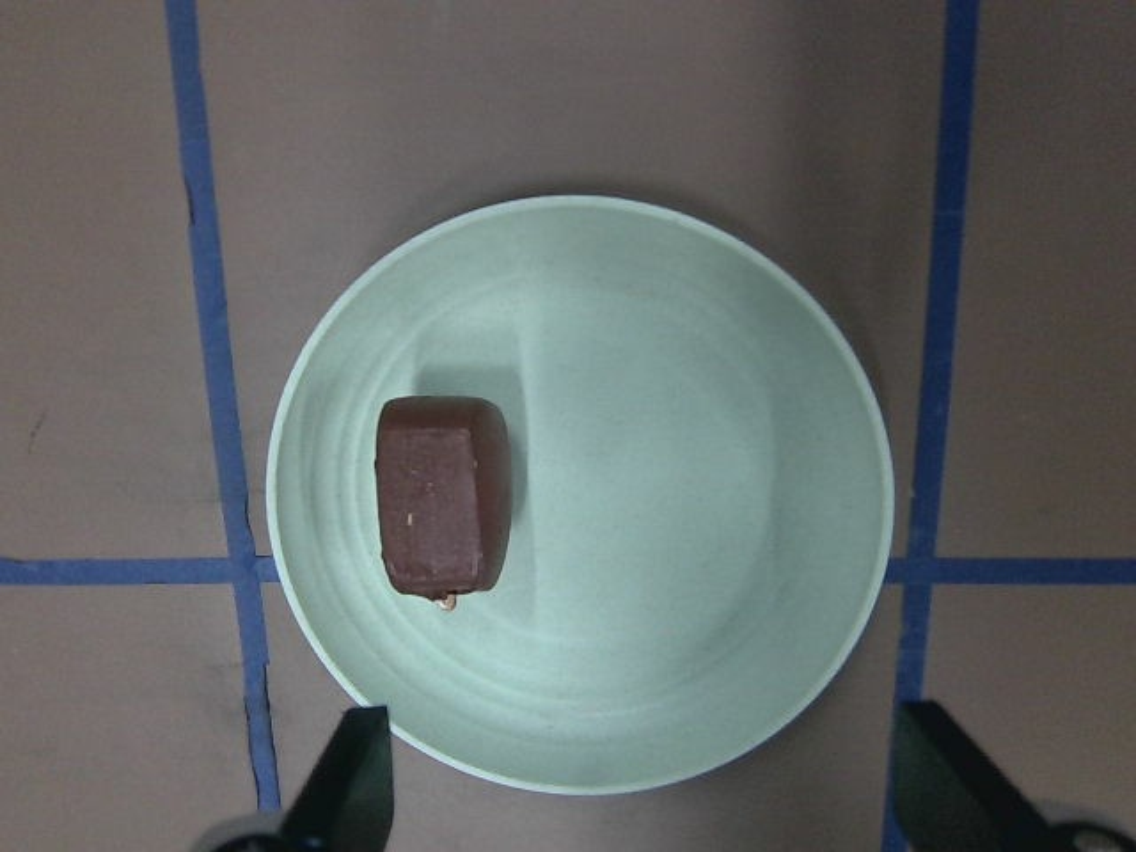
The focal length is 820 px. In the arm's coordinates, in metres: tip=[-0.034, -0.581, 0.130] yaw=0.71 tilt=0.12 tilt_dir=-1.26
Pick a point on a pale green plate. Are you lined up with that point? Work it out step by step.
Pale green plate: at (693, 575)
Spot straight below the gripper: (625, 516)
Error right in the image ≈ 0.024 m
Error up in the image ≈ -0.022 m
Image right, in the arm's axes = (cos(yaw), sin(yaw)) = (cos(0.71), sin(0.71)) = (0.758, 0.652)
Image up, in the arm's axes = (-sin(yaw), cos(yaw)) = (-0.652, 0.758)
Move = error right · image right + error up · image up = 0.024 · (0.758, 0.652) + (-0.022) · (-0.652, 0.758) = (0.033, -0.001) m
Goal = tip + move = (-0.034, -0.581) + (0.033, -0.001) = (-0.001, -0.582) m
Length of the move = √(0.033² + (-0.001)²) = 0.033 m
Lined up (within 0.02 m)? 0.033 ≥ 0.02, so no
